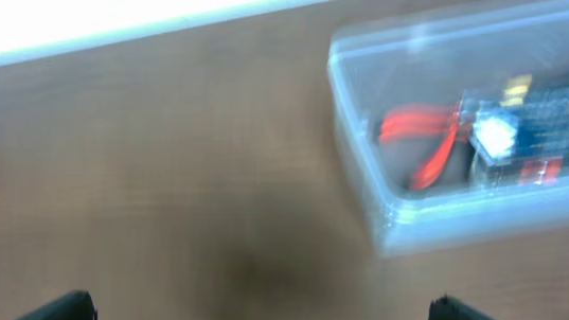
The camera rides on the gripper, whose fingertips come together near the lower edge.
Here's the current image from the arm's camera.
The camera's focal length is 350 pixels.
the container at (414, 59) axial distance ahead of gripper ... 0.29 m.
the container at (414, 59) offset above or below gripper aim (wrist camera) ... Up by 0.04 m.
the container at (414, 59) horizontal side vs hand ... Right.
